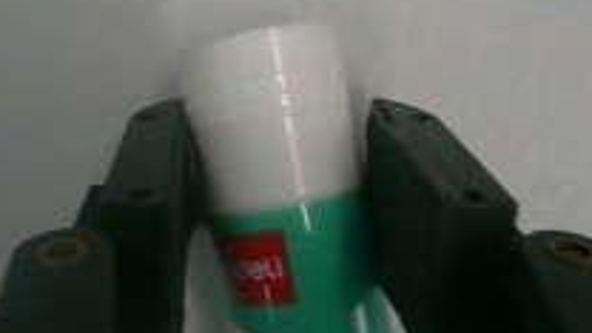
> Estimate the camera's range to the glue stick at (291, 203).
The camera is 8.4 cm from the glue stick at (291, 203).
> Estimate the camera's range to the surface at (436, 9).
The camera is 11.6 cm from the surface at (436, 9).
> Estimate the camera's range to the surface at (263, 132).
The camera is 8.4 cm from the surface at (263, 132).
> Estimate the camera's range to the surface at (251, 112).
The camera is 8.4 cm from the surface at (251, 112).
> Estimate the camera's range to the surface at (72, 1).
The camera is 10.6 cm from the surface at (72, 1).
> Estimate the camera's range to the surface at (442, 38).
The camera is 11.7 cm from the surface at (442, 38).
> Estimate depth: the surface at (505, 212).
7.2 cm or so.
